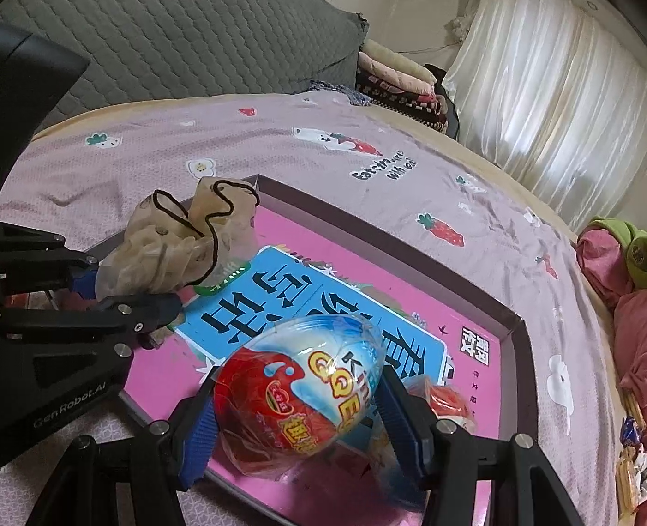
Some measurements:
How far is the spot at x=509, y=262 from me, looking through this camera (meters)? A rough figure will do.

0.38 meters

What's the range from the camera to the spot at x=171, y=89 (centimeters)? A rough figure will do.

60 centimeters

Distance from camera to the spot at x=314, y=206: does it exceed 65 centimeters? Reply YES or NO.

NO

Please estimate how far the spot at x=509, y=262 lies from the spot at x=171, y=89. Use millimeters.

881 millimeters

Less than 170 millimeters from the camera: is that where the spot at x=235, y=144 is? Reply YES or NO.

NO

